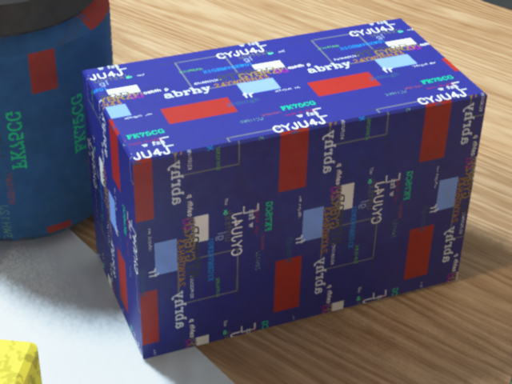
Question: So how far away from us is the box seen at (278, 179) in this picture? (Unit: cm)
Answer: 34.5

Question: So how far away from us is the spot at (78, 126) in this picture? (Unit: cm)
Answer: 39.9

Question: So how far away from us is the spot at (387, 159) in this picture? (Unit: cm)
Answer: 35.8

Question: So how far away from us is the spot at (222, 146) in this picture? (Unit: cm)
Answer: 32.9

Question: So how far away from us is the spot at (270, 224) in this picture? (Unit: cm)
Answer: 35.4

Question: So how far away from us is the spot at (407, 241) in this picture? (Unit: cm)
Answer: 38.3

Question: Roughly how far is the box seen at (278, 179) from the spot at (222, 146) in the actual scene? (Unit: cm)
Answer: 2.6

